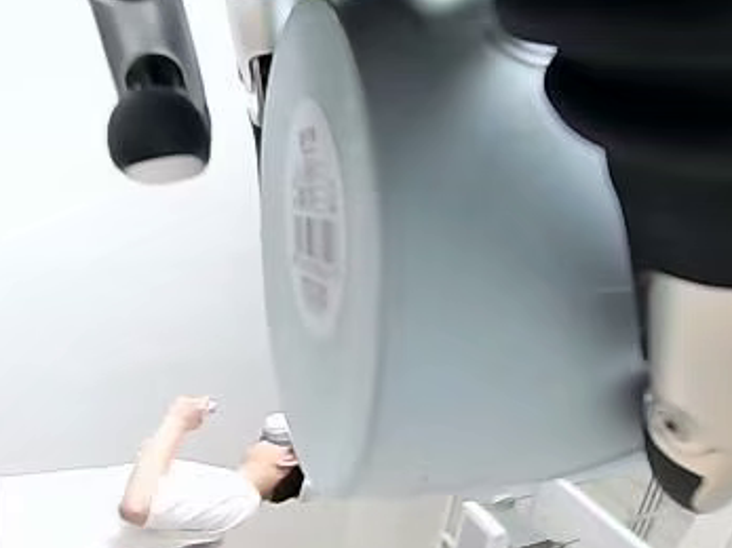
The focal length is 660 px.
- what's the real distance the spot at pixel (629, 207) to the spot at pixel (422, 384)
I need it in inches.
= 1.3
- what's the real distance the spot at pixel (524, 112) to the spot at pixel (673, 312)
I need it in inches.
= 1.1
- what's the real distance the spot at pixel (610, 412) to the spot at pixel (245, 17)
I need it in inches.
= 4.4
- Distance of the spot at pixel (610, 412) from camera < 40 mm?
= no
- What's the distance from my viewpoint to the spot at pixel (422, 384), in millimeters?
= 83
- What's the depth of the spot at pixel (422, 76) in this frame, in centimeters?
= 7.9
